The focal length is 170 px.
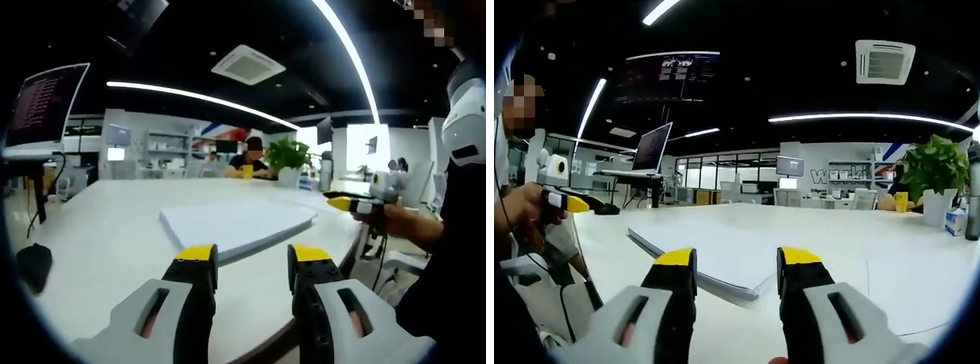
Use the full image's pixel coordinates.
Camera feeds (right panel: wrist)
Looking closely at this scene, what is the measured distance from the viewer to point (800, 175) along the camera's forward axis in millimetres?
3167

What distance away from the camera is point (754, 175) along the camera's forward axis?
5555mm

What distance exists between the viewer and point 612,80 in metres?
2.022

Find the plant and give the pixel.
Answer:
(933, 172)

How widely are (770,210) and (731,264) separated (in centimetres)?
77.1

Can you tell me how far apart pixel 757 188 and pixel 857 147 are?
141.11 inches

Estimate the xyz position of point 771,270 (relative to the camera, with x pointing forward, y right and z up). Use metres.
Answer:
(0.178, 0.041, -0.107)

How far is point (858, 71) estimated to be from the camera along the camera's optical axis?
1445mm

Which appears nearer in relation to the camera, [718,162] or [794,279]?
[794,279]

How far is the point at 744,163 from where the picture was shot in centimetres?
561.8

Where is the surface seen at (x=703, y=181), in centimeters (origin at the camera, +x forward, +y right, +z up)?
(561.4, -113.3, 2.6)

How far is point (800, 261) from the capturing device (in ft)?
0.267

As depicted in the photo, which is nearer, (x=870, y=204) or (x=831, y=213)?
(x=831, y=213)

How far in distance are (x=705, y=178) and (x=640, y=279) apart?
555.2 centimetres

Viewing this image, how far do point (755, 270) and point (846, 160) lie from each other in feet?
17.961

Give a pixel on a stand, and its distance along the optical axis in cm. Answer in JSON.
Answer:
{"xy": [632, 174], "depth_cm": 54.7}

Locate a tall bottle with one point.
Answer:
[976, 192]

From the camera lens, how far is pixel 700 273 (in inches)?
6.50

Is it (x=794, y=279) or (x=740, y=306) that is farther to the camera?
(x=740, y=306)

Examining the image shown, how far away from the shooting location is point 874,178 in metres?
3.673
